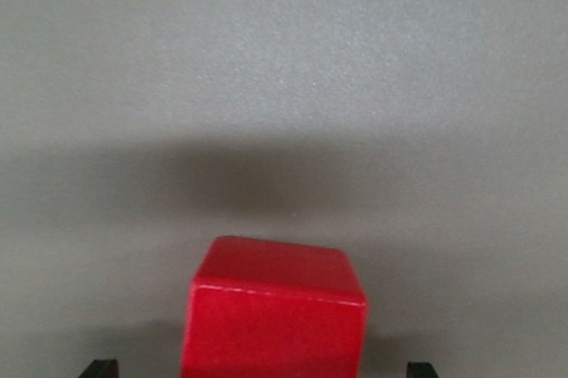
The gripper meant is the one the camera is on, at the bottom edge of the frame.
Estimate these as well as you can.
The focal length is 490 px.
Depth aside, aligning with the red block near [272, 347] needs a move of 0.4 centimetres to the right and 2.0 centimetres up.
